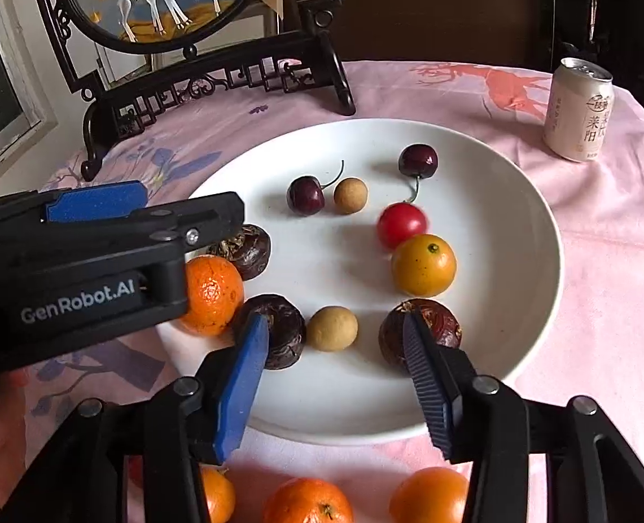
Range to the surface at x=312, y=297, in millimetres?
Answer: roughly 212 mm
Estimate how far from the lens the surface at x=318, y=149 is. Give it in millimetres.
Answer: roughly 289 mm
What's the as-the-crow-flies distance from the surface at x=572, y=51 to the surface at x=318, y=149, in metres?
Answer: roughly 0.871 m
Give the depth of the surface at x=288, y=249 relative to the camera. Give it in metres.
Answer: roughly 0.241 m
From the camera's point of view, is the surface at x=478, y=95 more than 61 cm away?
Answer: no
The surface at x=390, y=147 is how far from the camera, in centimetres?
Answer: roughly 27.8 cm
